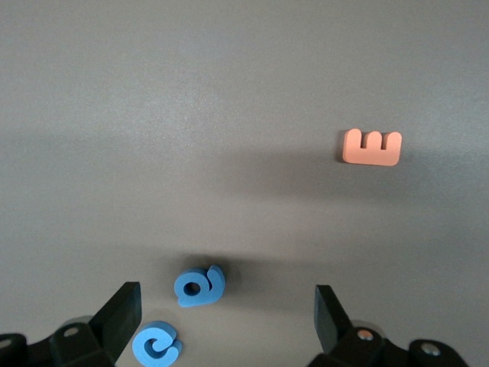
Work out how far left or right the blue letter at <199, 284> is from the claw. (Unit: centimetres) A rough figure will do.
left by 2

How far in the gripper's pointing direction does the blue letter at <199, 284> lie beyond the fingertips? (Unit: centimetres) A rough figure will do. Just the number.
3

